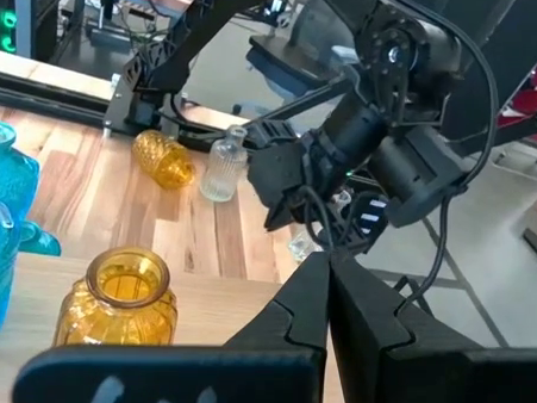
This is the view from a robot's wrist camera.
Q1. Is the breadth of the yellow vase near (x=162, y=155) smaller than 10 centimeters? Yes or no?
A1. yes

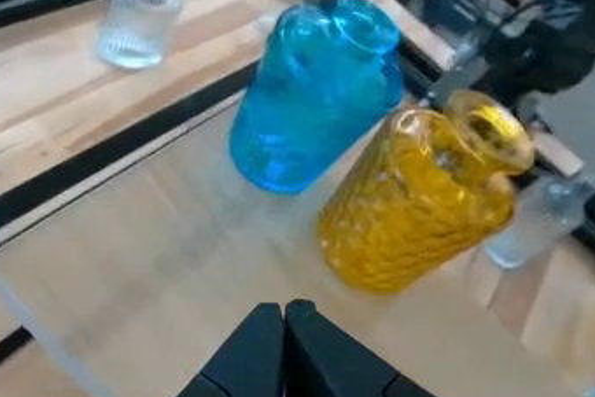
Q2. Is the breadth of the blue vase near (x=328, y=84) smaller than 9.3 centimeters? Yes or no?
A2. yes

